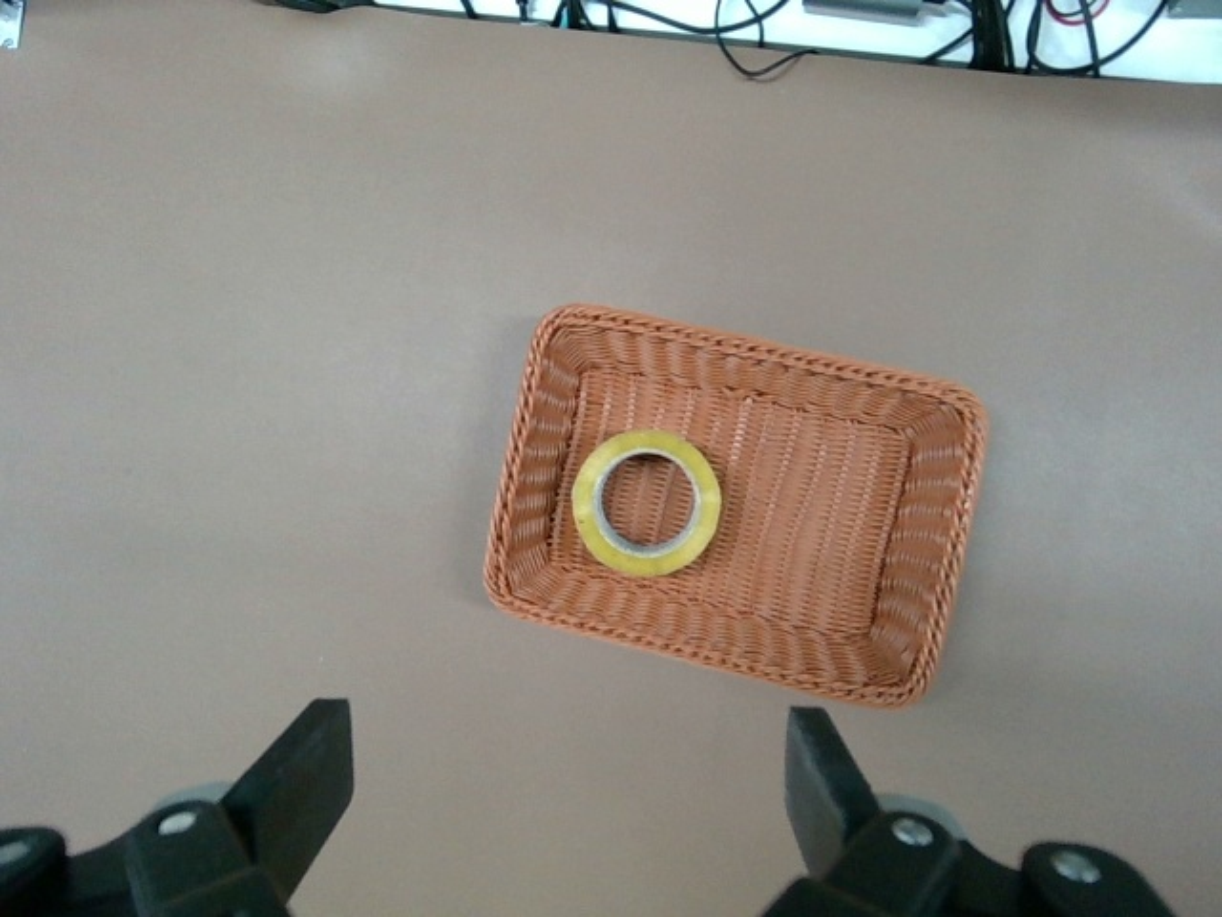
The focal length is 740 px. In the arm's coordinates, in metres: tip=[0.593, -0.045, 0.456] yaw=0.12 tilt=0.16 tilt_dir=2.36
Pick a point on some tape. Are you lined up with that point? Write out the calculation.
Tape: at (634, 558)
Spot straight below the gripper: (661, 565)
Error right in the picture ≈ -0.021 m
Error up in the picture ≈ 0.004 m
Picture right, in the arm's axes = (cos(yaw), sin(yaw)) = (cos(0.12), sin(0.12)) = (0.993, 0.120)
Picture up, in the arm's axes = (-sin(yaw), cos(yaw)) = (-0.120, 0.993)
Move = error right × picture right + error up × picture up = -0.021 × (0.993, 0.120) + 0.004 × (-0.120, 0.993) = (-0.021, 0.001) m
Goal = tip + move = (0.593, -0.045) + (-0.021, 0.001) = (0.572, -0.044) m
Distance to move = √((-0.021)² + 0.001²) = 0.021 m
Lined up (within 0.02 m)? 0.021 ≥ 0.02, so no
